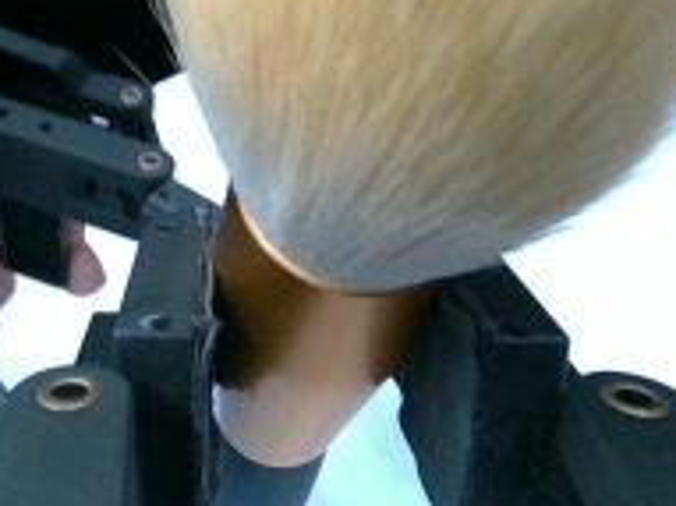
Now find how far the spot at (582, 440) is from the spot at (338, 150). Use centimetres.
3.3 centimetres

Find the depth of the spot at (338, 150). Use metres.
0.063 metres

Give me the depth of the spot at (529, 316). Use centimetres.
7.9 centimetres

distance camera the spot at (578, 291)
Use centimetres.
29.9 centimetres

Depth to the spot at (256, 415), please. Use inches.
3.8 inches

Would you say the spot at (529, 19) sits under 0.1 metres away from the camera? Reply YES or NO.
YES

